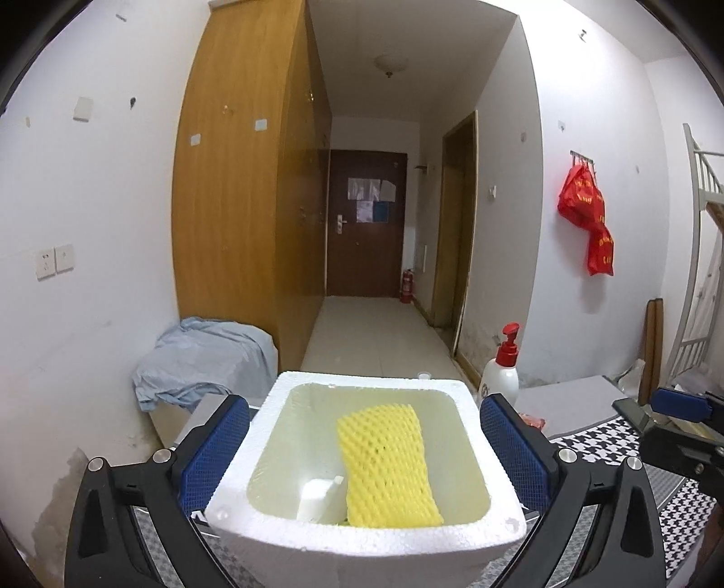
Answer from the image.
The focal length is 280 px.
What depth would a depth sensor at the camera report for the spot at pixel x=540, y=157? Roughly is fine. 102 cm
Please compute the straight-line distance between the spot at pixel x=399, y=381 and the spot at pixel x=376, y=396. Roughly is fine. 3 cm
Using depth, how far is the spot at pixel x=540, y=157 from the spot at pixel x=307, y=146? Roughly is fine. 151 cm
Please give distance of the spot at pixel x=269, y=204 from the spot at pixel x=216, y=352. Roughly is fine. 69 cm
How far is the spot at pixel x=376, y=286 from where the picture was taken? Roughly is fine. 387 cm
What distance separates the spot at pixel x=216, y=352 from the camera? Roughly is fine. 106 cm
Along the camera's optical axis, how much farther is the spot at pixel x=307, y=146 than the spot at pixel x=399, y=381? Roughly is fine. 144 cm
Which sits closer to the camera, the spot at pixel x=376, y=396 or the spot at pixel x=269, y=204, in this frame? the spot at pixel x=376, y=396
